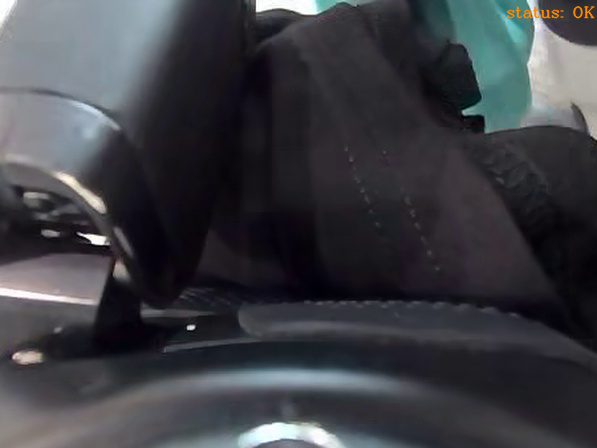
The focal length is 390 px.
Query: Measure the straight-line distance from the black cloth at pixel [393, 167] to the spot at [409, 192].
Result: 0.6 cm.
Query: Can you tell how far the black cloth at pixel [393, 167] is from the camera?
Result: 7.4 cm.
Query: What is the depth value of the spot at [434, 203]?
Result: 7.2 cm.
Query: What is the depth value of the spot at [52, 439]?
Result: 4.3 cm.
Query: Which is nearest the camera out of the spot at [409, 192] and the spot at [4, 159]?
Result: The spot at [4, 159].
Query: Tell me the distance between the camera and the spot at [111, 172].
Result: 4.6 cm.
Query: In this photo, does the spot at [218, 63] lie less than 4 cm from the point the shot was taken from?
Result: No.
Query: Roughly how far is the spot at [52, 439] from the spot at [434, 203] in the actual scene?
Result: 6.5 cm.
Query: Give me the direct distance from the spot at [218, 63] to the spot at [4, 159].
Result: 3.6 cm.
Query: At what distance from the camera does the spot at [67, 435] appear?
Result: 4.3 cm.
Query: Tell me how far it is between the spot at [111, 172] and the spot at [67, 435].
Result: 2.9 cm.
